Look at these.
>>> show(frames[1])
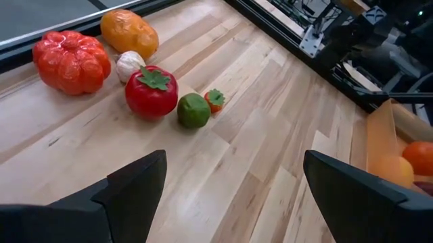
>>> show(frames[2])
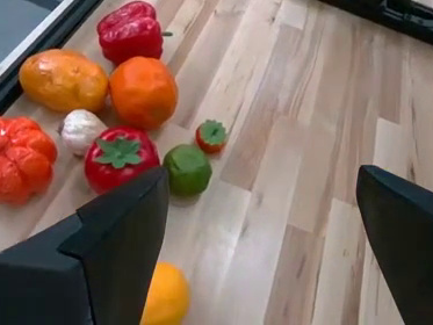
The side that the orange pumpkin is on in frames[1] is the left.
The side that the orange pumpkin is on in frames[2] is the left.
